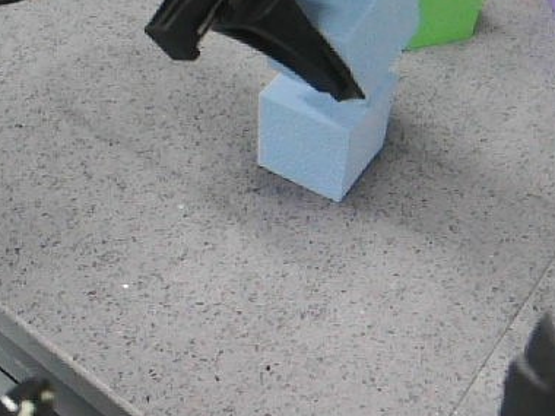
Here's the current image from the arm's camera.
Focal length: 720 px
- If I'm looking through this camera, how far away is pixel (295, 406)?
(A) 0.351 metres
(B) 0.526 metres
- A
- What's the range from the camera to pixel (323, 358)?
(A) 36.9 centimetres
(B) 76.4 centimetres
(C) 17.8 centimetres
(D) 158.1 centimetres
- A
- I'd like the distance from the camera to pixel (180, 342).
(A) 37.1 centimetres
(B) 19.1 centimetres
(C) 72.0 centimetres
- A
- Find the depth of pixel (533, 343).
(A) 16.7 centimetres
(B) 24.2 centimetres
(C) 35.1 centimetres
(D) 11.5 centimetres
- A
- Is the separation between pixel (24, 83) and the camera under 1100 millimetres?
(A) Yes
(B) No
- A
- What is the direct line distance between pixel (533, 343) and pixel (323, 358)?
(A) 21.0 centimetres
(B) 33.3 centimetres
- A
